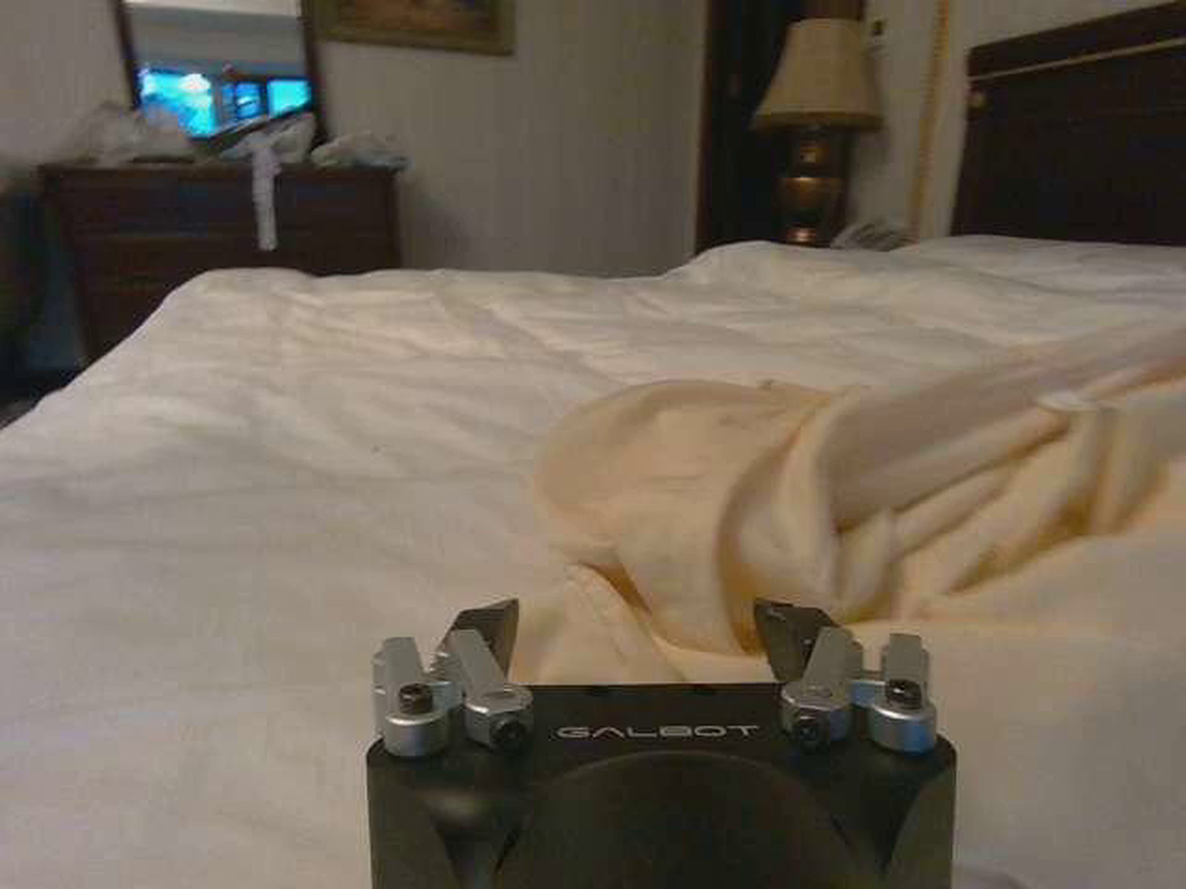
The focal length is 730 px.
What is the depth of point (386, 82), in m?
3.175
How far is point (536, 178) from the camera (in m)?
3.535
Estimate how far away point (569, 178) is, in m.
3.592
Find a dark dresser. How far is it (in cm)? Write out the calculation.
Pixel: (145, 226)
Opposite edges: (71, 262), (394, 179)
Size in pixels = sqrt((394 - 71)**2 + (262 - 179)**2) = 333 px
Real size ~ 117.8 cm
Distance from the camera = focal length * real size / size in pixels = 730 * 117.8 / 333 = 258.2 cm
